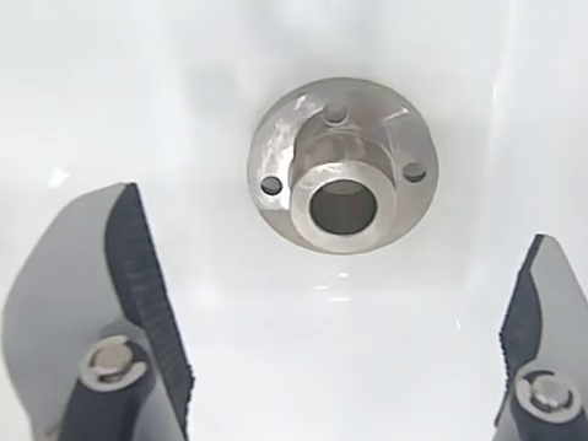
object width the round metal flange located at (x=344, y=166)	55 millimetres
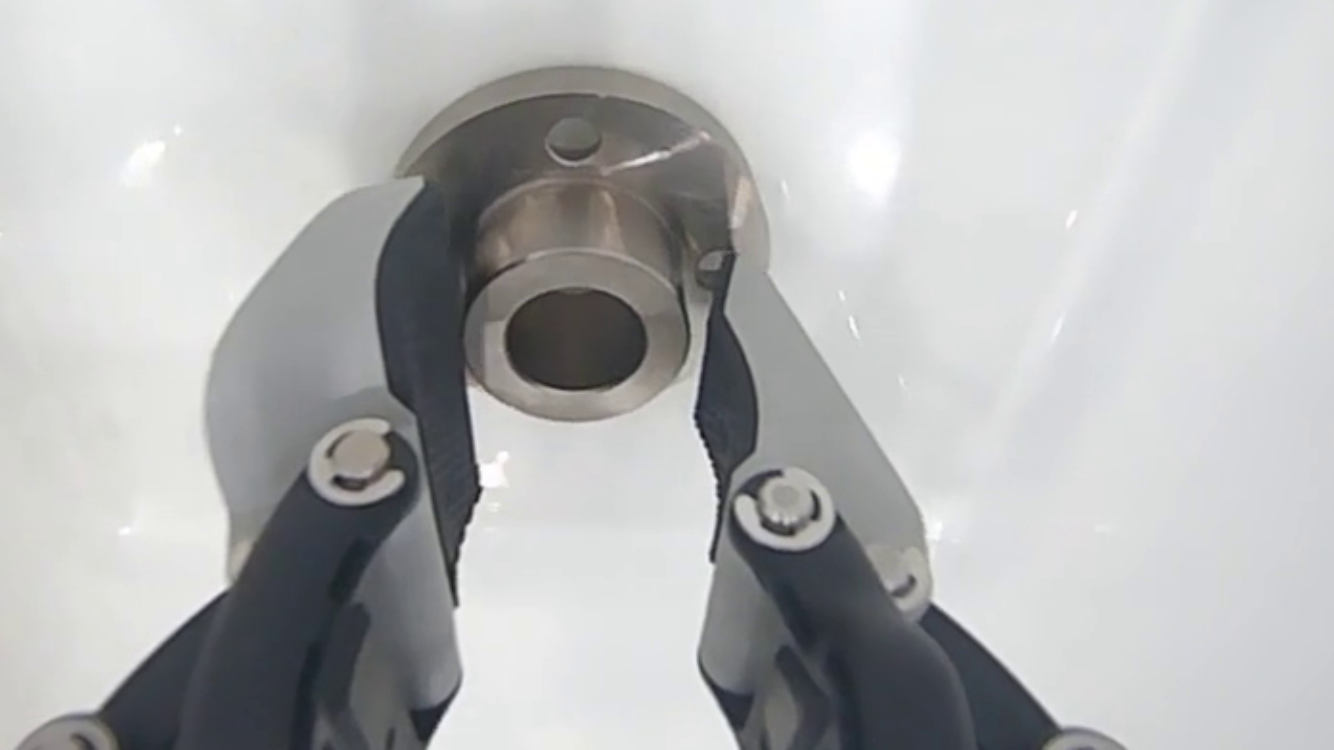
object width the flange located at (x=592, y=190)	42 millimetres
